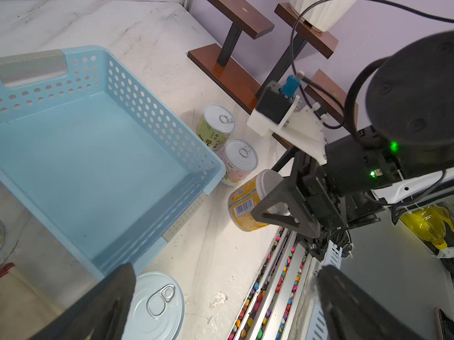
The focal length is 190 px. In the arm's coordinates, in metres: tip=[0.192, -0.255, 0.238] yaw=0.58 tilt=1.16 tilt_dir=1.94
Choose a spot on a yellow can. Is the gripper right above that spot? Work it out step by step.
Yellow can: pixel (155, 303)
Spot straight below the gripper: (166, 301)
Error right in the image ≈ -0.011 m
Error up in the image ≈ -0.001 m
Image right, in the arm's axes = (cos(yaw), sin(yaw)) = (cos(0.58), sin(0.58)) = (0.836, 0.548)
Image up, in the arm's axes = (-sin(yaw), cos(yaw)) = (-0.548, 0.836)
Move = error right × image right + error up × image up = -0.011 × (0.836, 0.548) + (-0.001) × (-0.548, 0.836) = (-0.009, -0.007) m
Goal = tip + move = (0.192, -0.255) + (-0.009, -0.007) = (0.183, -0.262) m
Length of the move = √((-0.009)² + (-0.007)²) = 0.011 m
Lined up (within 0.02 m)? 0.011 < 0.02, so yes
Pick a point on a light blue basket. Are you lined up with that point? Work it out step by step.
Light blue basket: pixel (152, 118)
Spot straight below the gripper: (166, 301)
Error right in the image ≈ -0.073 m
Error up in the image ≈ 0.261 m
Image right, in the arm's axes = (cos(yaw), sin(yaw)) = (cos(0.58), sin(0.58)) = (0.836, 0.548)
Image up, in the arm's axes = (-sin(yaw), cos(yaw)) = (-0.548, 0.836)
Move = error right × image right + error up × image up = -0.073 × (0.836, 0.548) + 0.261 × (-0.548, 0.836) = (-0.204, 0.178) m
Goal = tip + move = (0.192, -0.255) + (-0.204, 0.178) = (-0.012, -0.077) m
Length of the move = √((-0.204)² + 0.178²) = 0.271 m
Lined up (within 0.02 m)? 0.271 ≥ 0.02, so no
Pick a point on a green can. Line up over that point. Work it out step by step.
Green can: pixel (217, 123)
Spot straight below the gripper: (166, 301)
Error right in the image ≈ 0.048 m
Error up in the image ≈ 0.290 m
Image right, in the arm's axes = (cos(yaw), sin(yaw)) = (cos(0.58), sin(0.58)) = (0.836, 0.548)
Image up, in the arm's axes = (-sin(yaw), cos(yaw)) = (-0.548, 0.836)
Move = error right × image right + error up × image up = 0.048 × (0.836, 0.548) + 0.290 × (-0.548, 0.836) = (-0.119, 0.269) m
Goal = tip + move = (0.192, -0.255) + (-0.119, 0.269) = (0.073, 0.014) m
Length of the move = √((-0.119)² + 0.269²) = 0.294 m
Lined up before the move (within 0.02 m)? 0.294 ≥ 0.02, so no
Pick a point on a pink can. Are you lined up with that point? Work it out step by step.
Pink can: pixel (239, 161)
Spot straight below the gripper: (166, 301)
Error right in the image ≈ 0.098 m
Error up in the image ≈ 0.215 m
Image right, in the arm's axes = (cos(yaw), sin(yaw)) = (cos(0.58), sin(0.58)) = (0.836, 0.548)
Image up, in the arm's axes = (-sin(yaw), cos(yaw)) = (-0.548, 0.836)
Move = error right × image right + error up × image up = 0.098 × (0.836, 0.548) + 0.215 × (-0.548, 0.836) = (-0.036, 0.233) m
Goal = tip + move = (0.192, -0.255) + (-0.036, 0.233) = (0.156, -0.022) m
Length of the move = √((-0.036)² + 0.233²) = 0.236 m
Lined up (within 0.02 m)? 0.236 ≥ 0.02, so no
